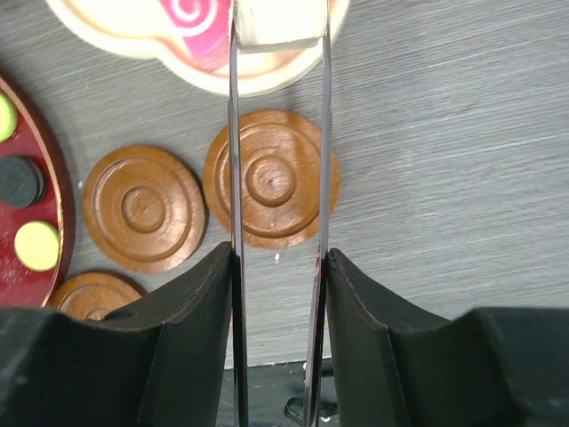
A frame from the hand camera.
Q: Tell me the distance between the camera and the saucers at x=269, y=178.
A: 27.6 cm
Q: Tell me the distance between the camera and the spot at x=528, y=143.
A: 25.2 cm
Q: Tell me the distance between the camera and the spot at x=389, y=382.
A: 6.0 cm
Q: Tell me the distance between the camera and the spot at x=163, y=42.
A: 26.2 cm
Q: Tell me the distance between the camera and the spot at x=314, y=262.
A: 29.0 cm
